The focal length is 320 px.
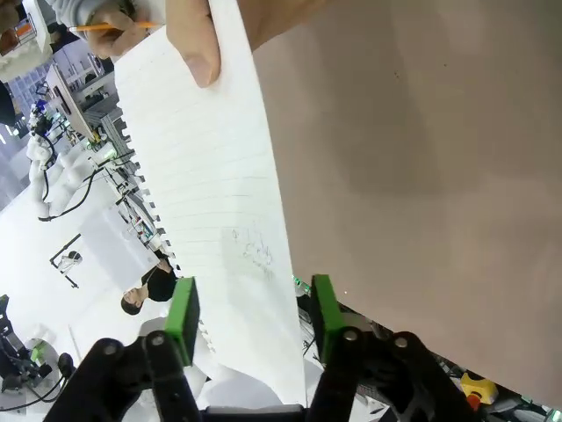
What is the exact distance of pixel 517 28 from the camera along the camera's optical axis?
110 millimetres

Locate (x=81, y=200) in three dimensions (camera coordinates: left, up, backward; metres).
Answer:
(1.445, 0.134, -2.001)

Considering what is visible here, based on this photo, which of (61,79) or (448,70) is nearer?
(448,70)

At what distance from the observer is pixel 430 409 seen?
0.240 ft

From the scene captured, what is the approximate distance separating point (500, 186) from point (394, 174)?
0.091 m

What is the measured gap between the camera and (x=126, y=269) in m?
2.232

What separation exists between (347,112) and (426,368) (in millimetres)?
206

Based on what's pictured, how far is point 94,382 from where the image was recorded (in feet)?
0.250

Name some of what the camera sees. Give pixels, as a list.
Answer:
- paper (212,194)

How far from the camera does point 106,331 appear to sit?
2256 millimetres

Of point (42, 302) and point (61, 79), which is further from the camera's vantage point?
point (42, 302)

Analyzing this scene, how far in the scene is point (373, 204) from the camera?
11.61 inches

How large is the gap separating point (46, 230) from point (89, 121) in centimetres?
87.0

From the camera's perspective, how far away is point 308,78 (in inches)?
9.79

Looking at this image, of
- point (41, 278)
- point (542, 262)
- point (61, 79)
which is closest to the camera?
point (542, 262)

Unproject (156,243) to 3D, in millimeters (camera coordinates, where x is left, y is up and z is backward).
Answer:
(938, -191, -2287)

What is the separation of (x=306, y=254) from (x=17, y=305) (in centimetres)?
259.3

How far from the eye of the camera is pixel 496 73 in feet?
0.451
